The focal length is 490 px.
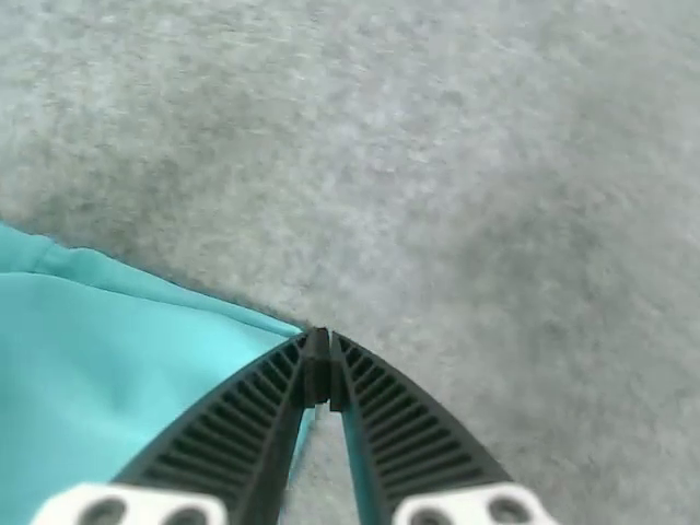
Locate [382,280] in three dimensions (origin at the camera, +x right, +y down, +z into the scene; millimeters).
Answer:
(10, 8, 237)

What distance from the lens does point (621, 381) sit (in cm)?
24.0

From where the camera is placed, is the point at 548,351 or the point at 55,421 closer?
the point at 55,421

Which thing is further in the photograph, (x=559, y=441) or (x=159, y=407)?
(x=559, y=441)

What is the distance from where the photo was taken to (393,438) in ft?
0.297

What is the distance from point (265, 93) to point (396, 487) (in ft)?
0.677

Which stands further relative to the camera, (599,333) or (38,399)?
(599,333)

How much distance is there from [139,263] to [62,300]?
37mm

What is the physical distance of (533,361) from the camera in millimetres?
237

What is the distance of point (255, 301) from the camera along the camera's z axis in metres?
0.233

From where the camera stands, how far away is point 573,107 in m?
0.249

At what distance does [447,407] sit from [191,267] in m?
0.138

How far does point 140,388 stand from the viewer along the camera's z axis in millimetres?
209

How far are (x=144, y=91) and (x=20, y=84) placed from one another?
0.192 feet

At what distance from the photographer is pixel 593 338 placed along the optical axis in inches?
9.45

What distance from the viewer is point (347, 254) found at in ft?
0.777

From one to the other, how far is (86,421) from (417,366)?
0.471ft

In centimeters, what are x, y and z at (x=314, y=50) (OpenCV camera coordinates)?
(-2.3, -10.4, 24.3)

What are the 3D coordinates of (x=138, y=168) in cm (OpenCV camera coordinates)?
(-10.5, -4.4, 23.4)

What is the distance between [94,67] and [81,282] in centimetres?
10.5

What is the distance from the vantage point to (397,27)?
24.7 centimetres
